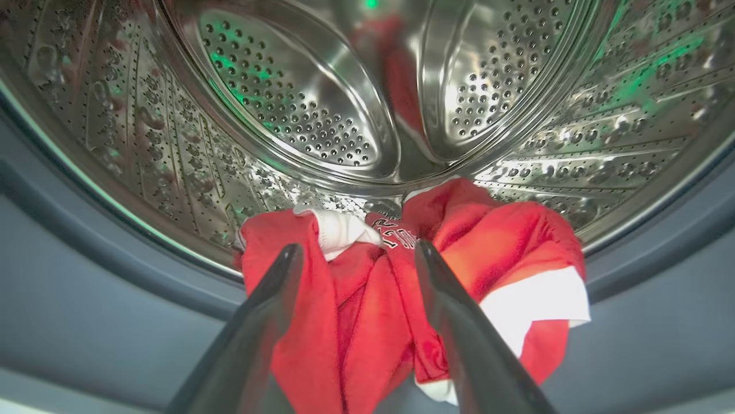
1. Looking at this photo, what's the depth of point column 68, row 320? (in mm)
From where the picture was taken, point column 68, row 320 is about 108 millimetres away.
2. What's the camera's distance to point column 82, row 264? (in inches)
The range from the camera to point column 82, row 264 is 4.9 inches.
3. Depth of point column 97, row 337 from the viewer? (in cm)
Point column 97, row 337 sits 11.1 centimetres from the camera.
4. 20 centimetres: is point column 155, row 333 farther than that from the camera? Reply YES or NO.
NO
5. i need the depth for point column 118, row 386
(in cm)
Seen from the camera, point column 118, row 386 lies at a depth of 10.4 centimetres.
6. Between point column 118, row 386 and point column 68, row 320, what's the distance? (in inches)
Point column 68, row 320 lies at a distance from point column 118, row 386 of about 1.4 inches.
